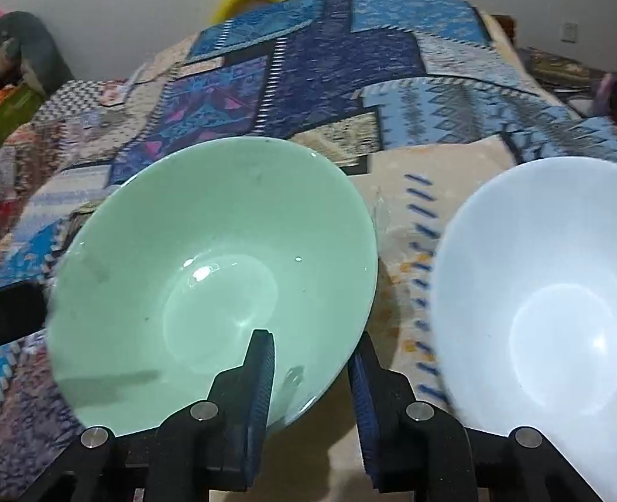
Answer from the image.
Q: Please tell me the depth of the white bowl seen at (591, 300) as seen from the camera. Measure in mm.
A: 128 mm
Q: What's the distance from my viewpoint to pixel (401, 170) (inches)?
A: 7.3 in
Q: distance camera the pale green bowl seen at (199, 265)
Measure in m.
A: 0.187 m
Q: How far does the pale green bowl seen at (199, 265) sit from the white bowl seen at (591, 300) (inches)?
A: 7.8 in
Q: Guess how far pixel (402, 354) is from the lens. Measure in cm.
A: 14.1 cm
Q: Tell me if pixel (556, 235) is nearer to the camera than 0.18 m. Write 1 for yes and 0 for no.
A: 1
